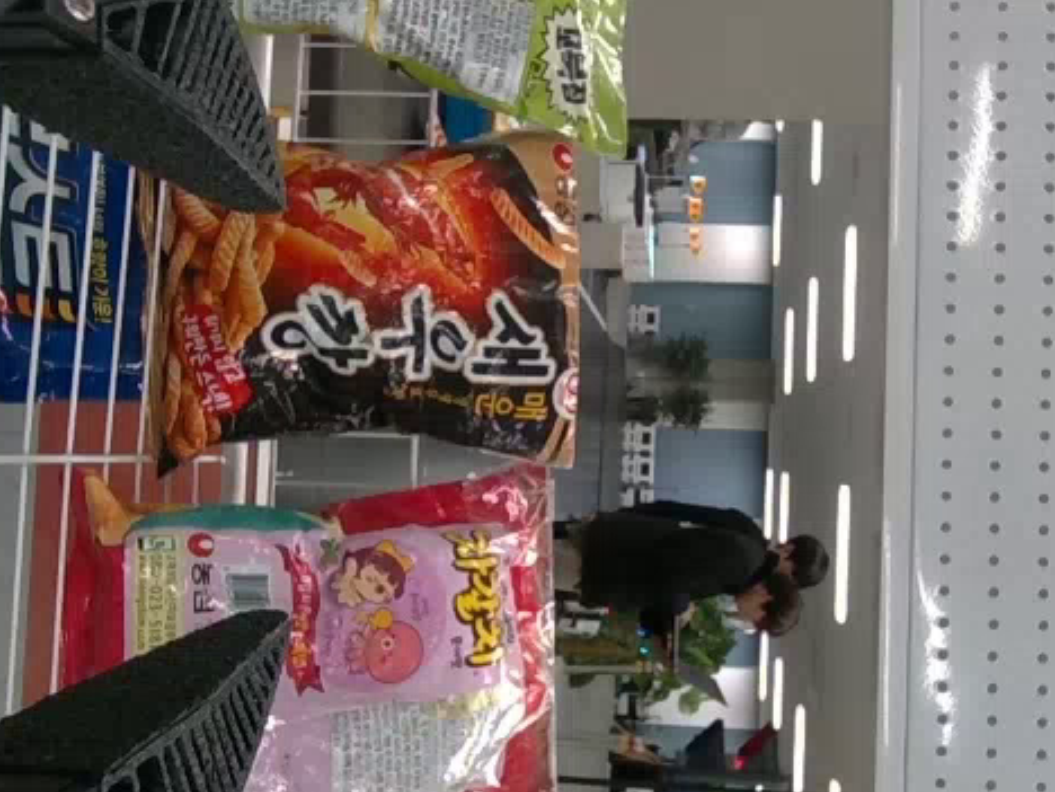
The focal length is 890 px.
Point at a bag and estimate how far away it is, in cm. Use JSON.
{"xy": [404, 301], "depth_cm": 40.3}
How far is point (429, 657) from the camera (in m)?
0.40
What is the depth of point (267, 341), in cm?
38.7
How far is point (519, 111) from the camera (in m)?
0.43
